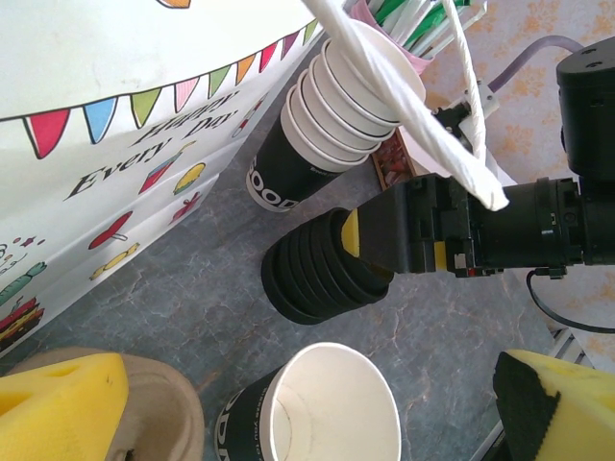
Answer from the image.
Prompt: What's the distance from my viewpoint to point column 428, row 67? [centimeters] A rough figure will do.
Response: Point column 428, row 67 sits about 73 centimeters away.

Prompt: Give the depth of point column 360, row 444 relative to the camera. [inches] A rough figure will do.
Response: Estimated at 9 inches.

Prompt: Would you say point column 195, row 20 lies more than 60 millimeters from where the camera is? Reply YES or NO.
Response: YES

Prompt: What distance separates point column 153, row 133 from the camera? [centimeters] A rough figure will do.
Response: 13 centimeters.

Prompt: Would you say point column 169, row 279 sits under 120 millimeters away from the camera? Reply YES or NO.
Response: NO

